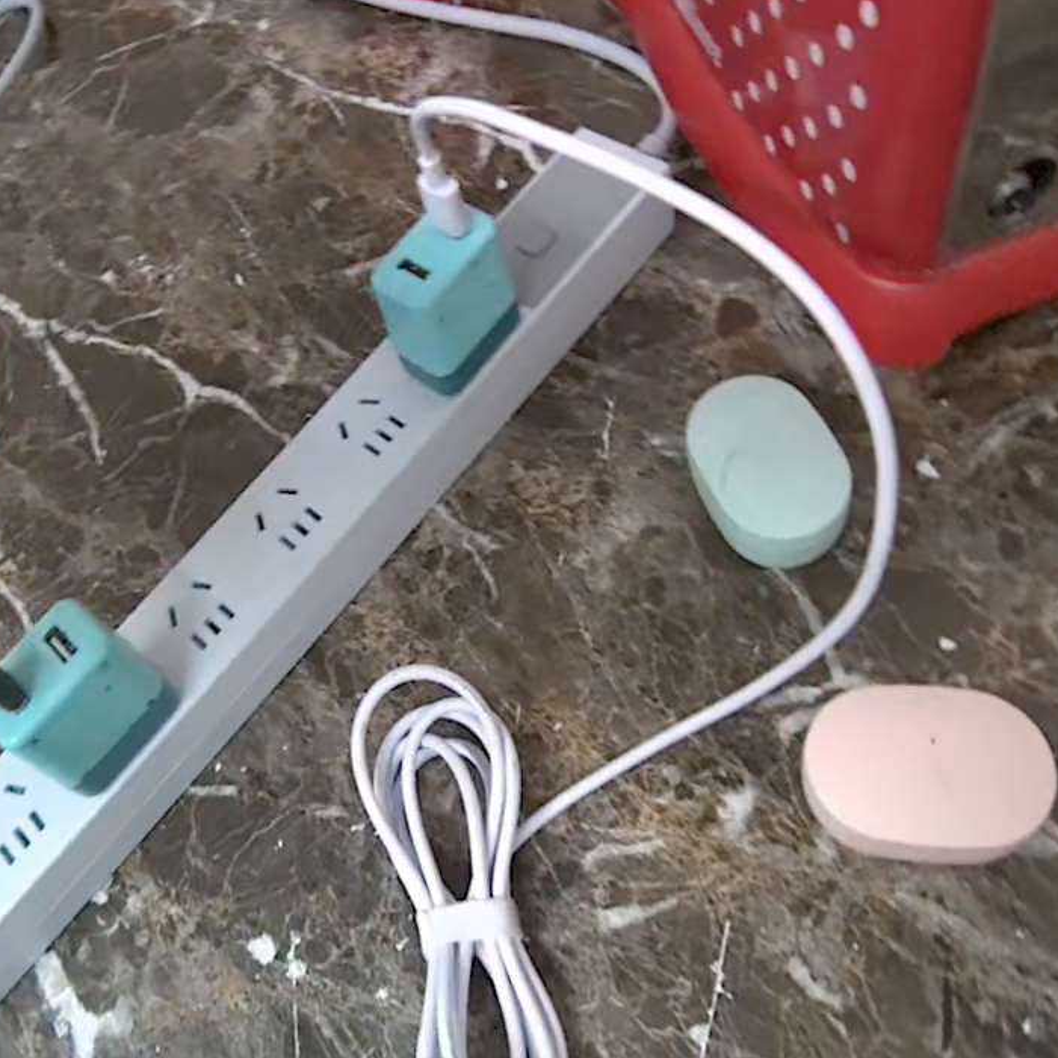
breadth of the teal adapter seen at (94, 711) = 4.8 centimeters
